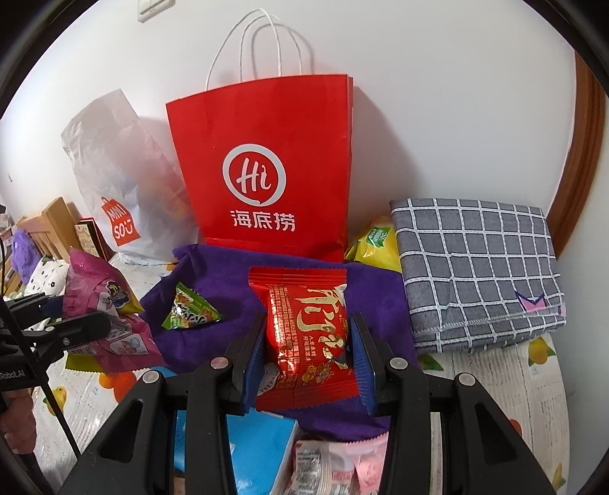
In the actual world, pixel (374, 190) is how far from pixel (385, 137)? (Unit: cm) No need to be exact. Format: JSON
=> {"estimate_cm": 9}
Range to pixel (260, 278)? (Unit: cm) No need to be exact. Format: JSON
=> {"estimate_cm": 11}
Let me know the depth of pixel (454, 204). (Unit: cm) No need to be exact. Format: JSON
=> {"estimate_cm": 32}
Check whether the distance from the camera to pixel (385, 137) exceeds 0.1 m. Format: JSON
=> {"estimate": true}
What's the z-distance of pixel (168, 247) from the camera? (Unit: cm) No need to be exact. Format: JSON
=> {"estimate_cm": 35}
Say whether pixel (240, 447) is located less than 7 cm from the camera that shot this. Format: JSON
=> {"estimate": false}
